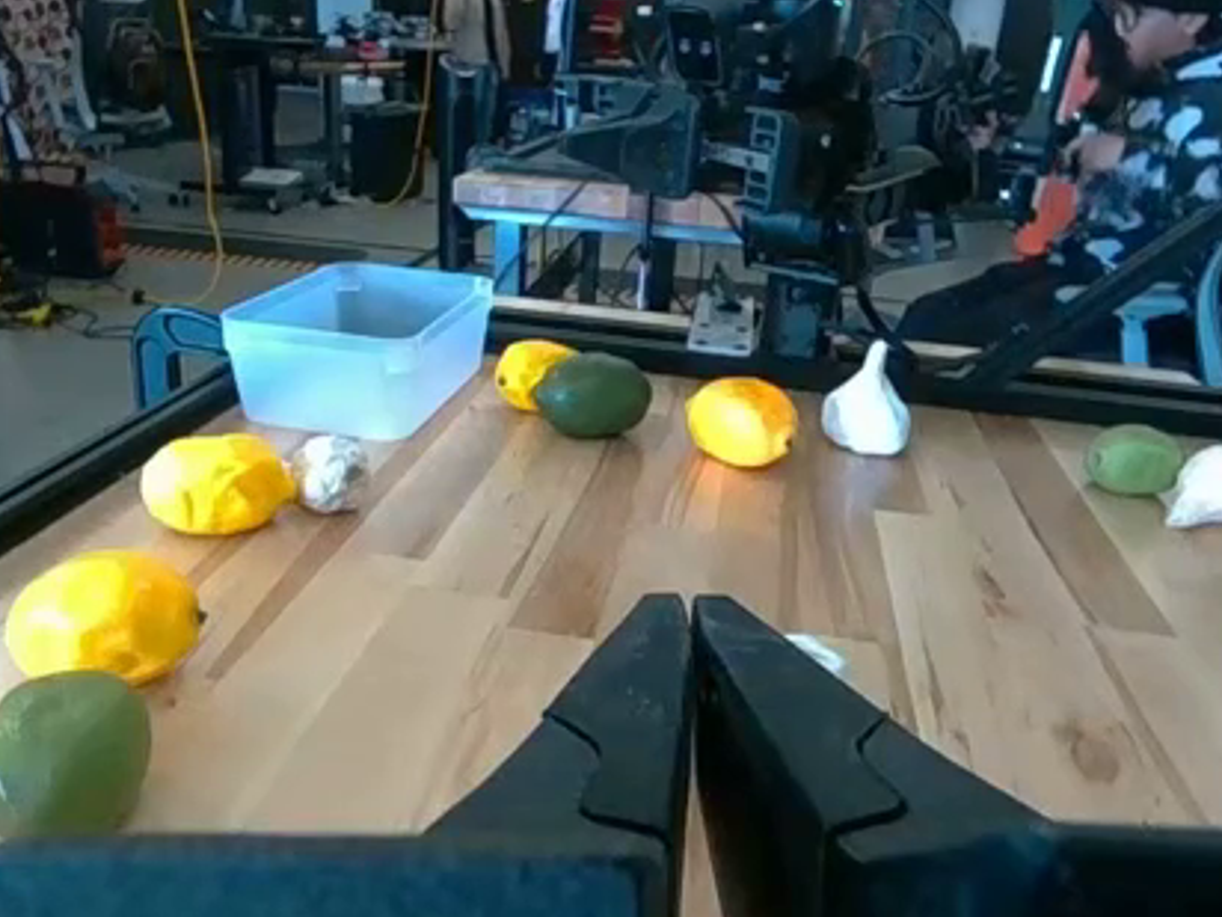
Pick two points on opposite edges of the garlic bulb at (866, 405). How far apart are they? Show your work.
Actual span: about 5.7 cm
Opposite edges: (866, 363), (866, 452)
Span in pixels = 452 - 363 = 89 px
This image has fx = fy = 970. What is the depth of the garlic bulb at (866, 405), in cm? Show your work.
Distance = focal length * actual span / span in pixels = 970 * 5.7 / 89 = 62.1 cm
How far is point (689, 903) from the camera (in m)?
0.29
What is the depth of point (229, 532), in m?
0.47
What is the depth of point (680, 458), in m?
0.60
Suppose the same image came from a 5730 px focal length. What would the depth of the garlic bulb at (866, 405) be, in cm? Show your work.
Distance = focal length * actual span / span in pixels = 5730 * 5.7 / 89 = 367.0 cm
